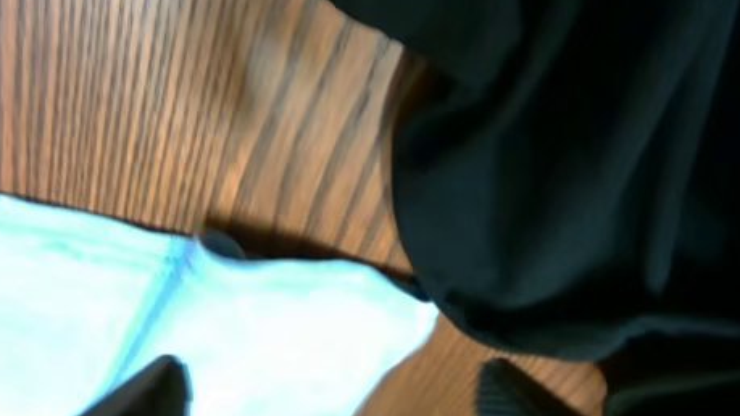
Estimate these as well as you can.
Relative to the camera, is the spot at pixel (299, 368) farther off than the spot at pixel (315, 116)?
Answer: yes
Depth estimate for the spot at pixel (698, 234), please. Measure in centimeters. Roughly is fine.
Answer: 17 centimeters
Could you check if the spot at pixel (329, 189) is closer to the camera than 7 centimeters?
Answer: no
Which has the larger depth value, the spot at pixel (245, 382) or the spot at pixel (220, 212)?
Answer: the spot at pixel (245, 382)
Is the spot at pixel (178, 213) at less than 11 centimeters from the camera?
Answer: no
